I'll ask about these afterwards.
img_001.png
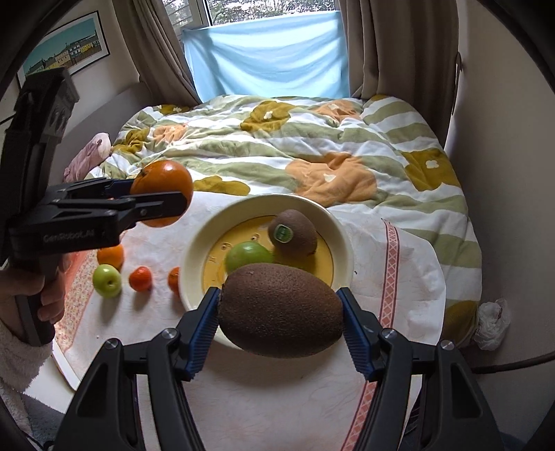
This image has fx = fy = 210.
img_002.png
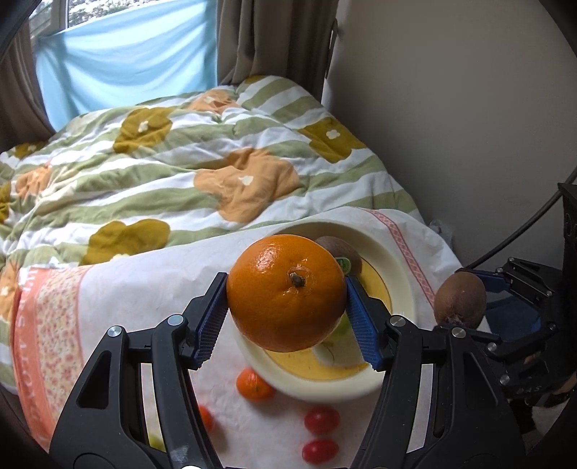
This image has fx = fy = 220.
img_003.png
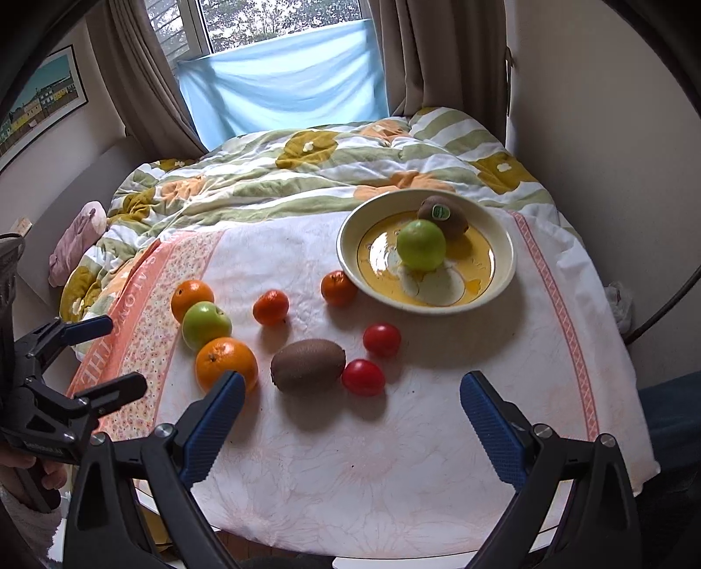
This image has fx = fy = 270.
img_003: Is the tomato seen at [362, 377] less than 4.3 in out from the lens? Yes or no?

no

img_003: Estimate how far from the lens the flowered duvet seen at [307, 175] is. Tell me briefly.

Depth: 31.2 in.

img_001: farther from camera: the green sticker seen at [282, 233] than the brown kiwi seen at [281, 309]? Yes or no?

yes

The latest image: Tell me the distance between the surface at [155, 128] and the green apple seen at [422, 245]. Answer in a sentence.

The distance is about 67.0 in.

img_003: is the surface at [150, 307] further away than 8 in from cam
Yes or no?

yes

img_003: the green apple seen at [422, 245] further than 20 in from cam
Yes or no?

no

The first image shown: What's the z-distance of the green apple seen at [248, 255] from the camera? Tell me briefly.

Close to 8.3 in.

